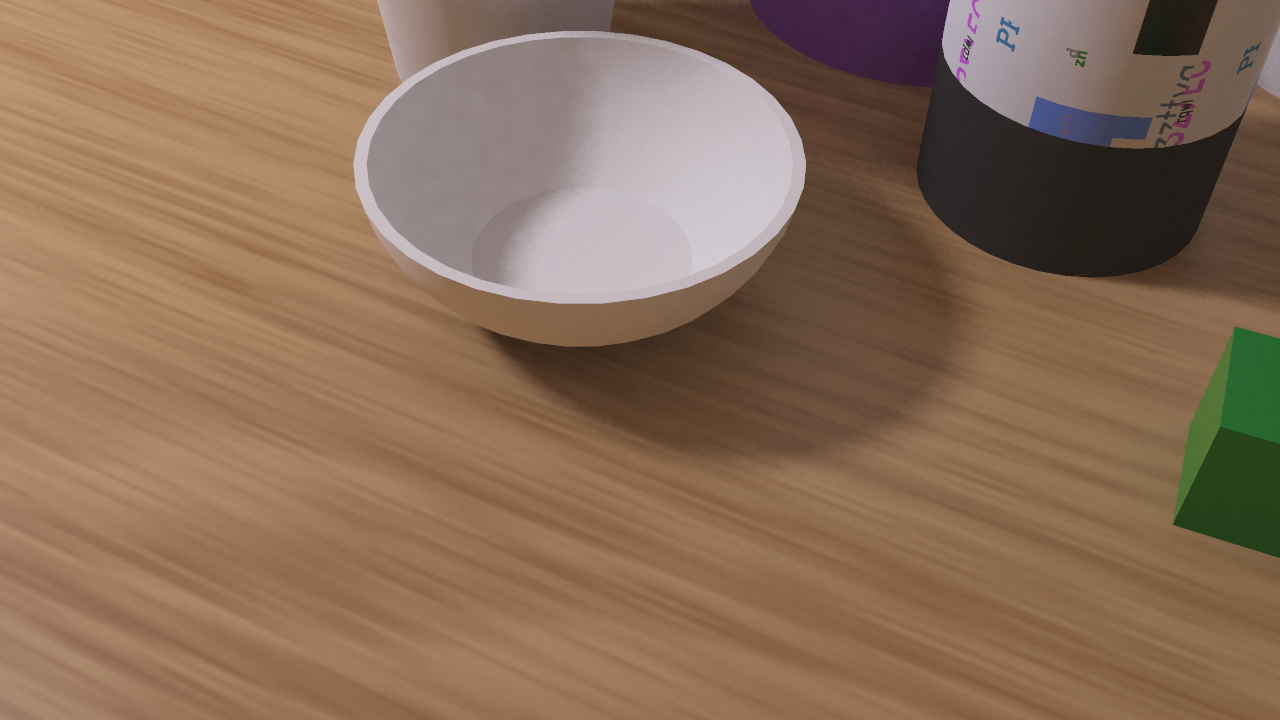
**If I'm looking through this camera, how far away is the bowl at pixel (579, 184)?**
~14.1 inches

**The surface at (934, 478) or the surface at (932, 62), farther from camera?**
the surface at (932, 62)

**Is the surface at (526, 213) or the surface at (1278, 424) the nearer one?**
the surface at (1278, 424)

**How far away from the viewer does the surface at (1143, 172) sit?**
~12.6 inches

